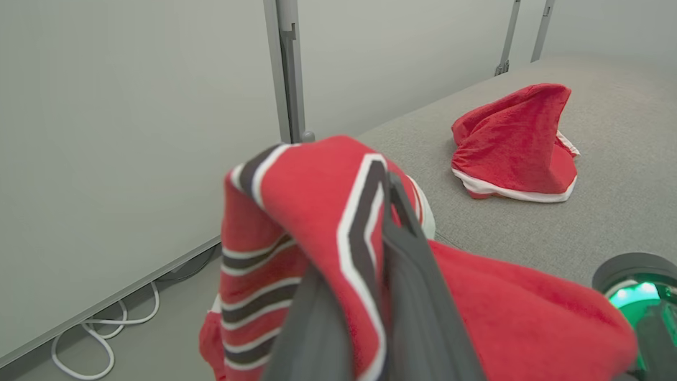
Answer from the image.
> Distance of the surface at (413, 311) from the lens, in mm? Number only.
64
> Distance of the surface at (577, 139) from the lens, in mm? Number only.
551
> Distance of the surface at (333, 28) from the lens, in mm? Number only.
791
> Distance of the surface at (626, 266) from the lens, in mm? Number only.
159
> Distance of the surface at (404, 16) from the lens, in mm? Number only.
921
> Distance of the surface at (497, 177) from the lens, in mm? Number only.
454
